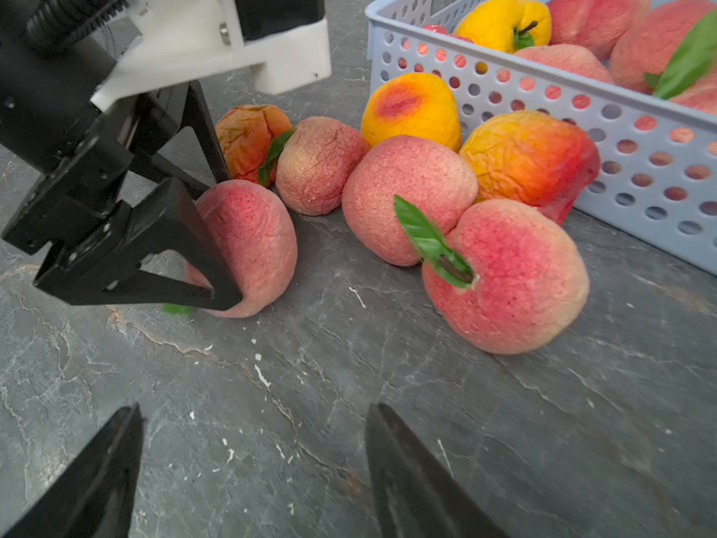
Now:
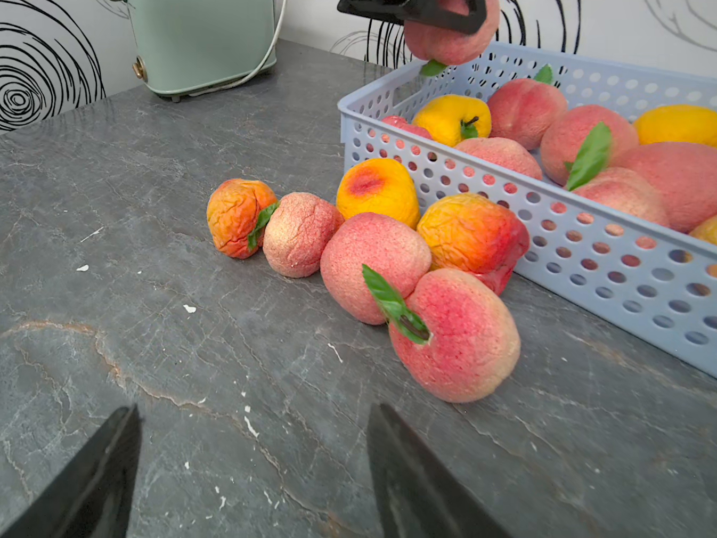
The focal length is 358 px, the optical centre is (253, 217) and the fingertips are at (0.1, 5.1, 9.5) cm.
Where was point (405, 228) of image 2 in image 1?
[447, 151]
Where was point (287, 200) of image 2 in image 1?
[304, 125]
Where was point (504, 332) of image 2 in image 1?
[572, 274]
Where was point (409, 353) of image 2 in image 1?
[447, 298]
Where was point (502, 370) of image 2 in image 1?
[564, 318]
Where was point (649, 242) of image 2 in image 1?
out of view
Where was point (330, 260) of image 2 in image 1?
[354, 193]
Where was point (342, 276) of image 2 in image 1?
[369, 210]
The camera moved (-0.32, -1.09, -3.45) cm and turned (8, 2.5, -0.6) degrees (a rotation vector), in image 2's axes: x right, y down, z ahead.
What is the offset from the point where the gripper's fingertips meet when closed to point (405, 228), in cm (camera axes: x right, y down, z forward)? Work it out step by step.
Match in image 1: (447, 151)
Lens distortion: small, but non-square pixels can throw off triangulation
Estimated depth ≈ 23.5 cm
Right of the camera = (x - centre x) × depth / focal length = (405 - 253) × 23.5 / 358 = 10.0 cm
Down from the camera = (y - centre y) × depth / focal length = (228 - 217) × 23.5 / 358 = 0.7 cm
From the fingertips = (right, down, depth) - fingertips = (10.0, 0.7, 23.5) - (0.1, 5.1, 9.5) = (9.9, -4.4, 14.0) cm
Would closing now pinch that exact spot? no
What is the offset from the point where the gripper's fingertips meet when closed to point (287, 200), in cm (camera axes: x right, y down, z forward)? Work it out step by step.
Match in image 1: (304, 125)
Lens distortion: small, but non-square pixels can throw off triangulation
Estimated depth ≈ 29.0 cm
Right of the camera = (x - centre x) × depth / focal length = (287 - 253) × 29.0 / 358 = 2.8 cm
Down from the camera = (y - centre y) × depth / focal length = (200 - 217) × 29.0 / 358 = -1.4 cm
From the fingertips = (right, down, depth) - fingertips = (2.8, -1.4, 29.0) - (0.1, 5.1, 9.5) = (2.7, -6.5, 19.5) cm
Would closing now pinch that exact spot? no
